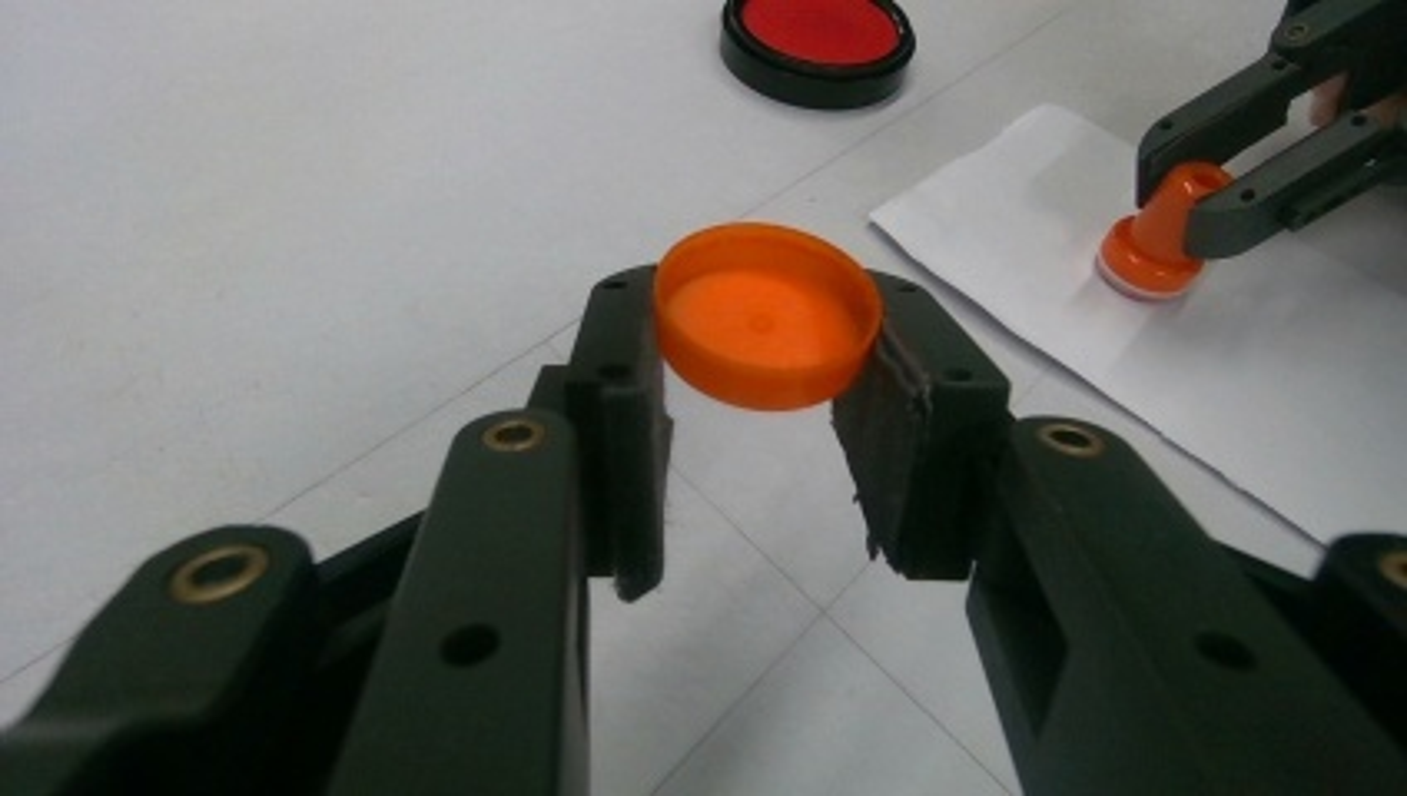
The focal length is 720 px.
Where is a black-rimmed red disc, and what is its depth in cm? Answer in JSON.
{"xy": [817, 51], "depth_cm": 24.4}
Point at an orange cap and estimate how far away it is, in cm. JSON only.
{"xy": [741, 263], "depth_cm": 10.9}
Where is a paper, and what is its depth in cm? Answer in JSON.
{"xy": [1259, 366], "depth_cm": 19.7}
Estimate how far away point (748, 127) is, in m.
0.24
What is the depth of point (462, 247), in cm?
19.7
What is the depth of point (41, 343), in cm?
16.7
